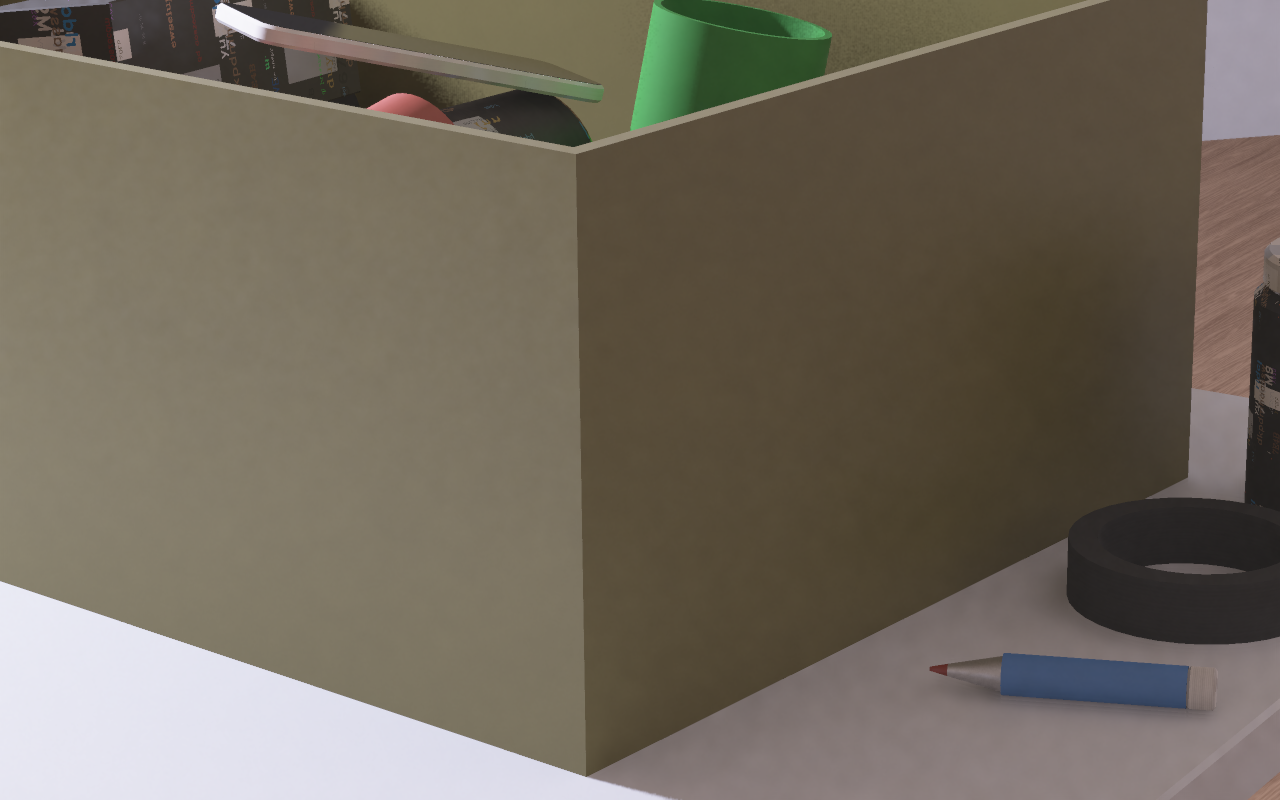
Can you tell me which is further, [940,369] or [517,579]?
[940,369]

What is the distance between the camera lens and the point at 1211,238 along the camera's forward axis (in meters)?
4.418

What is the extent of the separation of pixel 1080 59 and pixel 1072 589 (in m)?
0.208

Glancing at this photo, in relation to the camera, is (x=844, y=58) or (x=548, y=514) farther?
(x=844, y=58)

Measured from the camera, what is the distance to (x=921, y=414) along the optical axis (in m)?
1.283

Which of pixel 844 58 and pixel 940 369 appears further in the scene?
pixel 844 58

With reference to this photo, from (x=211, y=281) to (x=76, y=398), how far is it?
99mm

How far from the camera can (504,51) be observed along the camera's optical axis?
5.386 ft

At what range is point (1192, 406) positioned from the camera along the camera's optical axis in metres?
1.549

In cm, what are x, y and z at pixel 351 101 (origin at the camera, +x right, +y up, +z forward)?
(-14.3, 14.7, 166.8)

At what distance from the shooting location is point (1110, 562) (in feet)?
4.227

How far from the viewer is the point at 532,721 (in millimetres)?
1172

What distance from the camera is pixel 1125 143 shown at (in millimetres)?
1362

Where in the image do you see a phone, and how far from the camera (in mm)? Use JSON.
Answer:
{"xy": [407, 52], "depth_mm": 1419}

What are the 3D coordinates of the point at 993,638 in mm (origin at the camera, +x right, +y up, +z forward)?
(134, -90, 1280)

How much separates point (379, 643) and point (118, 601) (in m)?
0.141

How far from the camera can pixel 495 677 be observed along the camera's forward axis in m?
1.179

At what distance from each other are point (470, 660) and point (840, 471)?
0.529 feet
